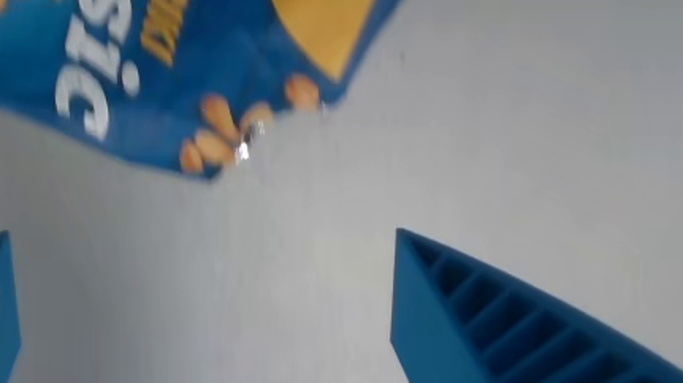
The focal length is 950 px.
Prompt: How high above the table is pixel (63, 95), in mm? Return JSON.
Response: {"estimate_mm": 18}

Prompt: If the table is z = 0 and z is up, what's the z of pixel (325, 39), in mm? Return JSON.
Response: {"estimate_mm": 34}

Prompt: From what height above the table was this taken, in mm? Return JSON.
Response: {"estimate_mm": 322}

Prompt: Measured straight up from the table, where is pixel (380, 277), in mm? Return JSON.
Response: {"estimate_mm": 0}

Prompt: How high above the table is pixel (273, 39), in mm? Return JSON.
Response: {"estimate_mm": 31}

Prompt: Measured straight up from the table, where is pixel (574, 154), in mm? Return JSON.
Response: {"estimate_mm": 0}

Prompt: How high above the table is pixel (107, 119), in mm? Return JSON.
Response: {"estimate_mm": 22}

